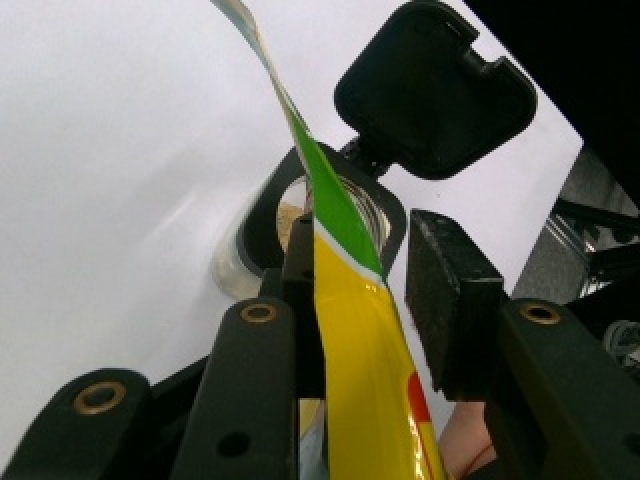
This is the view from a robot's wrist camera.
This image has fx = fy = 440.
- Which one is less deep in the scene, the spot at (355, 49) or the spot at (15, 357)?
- The spot at (15, 357)
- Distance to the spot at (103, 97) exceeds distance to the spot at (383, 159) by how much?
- 1.3 in
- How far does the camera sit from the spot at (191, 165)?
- 10.7 in
